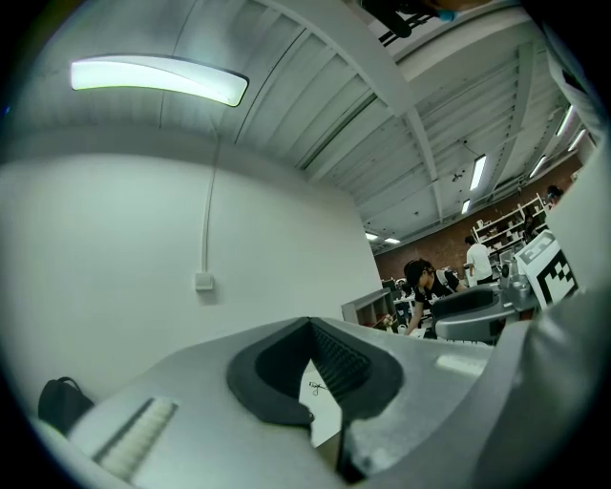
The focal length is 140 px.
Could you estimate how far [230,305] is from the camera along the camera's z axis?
676 mm

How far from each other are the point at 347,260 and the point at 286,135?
1385 millimetres

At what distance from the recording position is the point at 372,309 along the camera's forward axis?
124.4 centimetres

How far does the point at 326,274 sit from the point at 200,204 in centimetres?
106.6

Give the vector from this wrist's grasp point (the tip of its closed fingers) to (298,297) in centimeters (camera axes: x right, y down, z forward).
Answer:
(-7.5, 29.8, 84.7)

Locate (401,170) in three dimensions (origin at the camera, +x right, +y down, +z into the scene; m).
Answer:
(1.454, -1.186, 1.870)

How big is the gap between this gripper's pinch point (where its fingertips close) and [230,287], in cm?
75.6

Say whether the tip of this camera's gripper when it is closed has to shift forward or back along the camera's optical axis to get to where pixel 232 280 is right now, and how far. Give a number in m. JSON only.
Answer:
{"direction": "forward", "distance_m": 0.621}

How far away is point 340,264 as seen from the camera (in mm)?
1392

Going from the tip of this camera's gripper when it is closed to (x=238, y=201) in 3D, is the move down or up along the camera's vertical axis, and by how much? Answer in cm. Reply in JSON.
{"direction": "up", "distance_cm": 37.1}

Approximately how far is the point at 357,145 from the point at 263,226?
1402mm

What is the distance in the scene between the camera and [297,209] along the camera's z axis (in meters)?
1.285

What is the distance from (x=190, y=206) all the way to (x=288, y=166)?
3.621ft

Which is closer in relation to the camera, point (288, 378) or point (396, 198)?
point (288, 378)

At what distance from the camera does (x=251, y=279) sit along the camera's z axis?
0.804m

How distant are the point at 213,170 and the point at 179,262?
0.696 metres

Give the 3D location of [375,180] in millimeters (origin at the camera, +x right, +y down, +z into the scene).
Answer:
(1069, -1038, 2052)

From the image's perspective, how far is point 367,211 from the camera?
2.870 m

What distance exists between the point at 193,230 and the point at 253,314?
0.577 m

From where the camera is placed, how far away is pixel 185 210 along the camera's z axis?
67.6cm

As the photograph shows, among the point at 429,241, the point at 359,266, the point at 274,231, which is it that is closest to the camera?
the point at 274,231

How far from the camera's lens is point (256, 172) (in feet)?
3.711

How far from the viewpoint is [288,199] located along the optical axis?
4.136 ft

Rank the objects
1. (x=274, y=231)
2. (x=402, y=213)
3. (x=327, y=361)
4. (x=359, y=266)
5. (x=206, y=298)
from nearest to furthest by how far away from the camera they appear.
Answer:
1. (x=327, y=361)
2. (x=206, y=298)
3. (x=274, y=231)
4. (x=359, y=266)
5. (x=402, y=213)

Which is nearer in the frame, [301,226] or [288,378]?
[288,378]

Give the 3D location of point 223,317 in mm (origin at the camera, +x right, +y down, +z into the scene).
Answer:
(-428, 363, 631)

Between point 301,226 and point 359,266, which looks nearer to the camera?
point 301,226
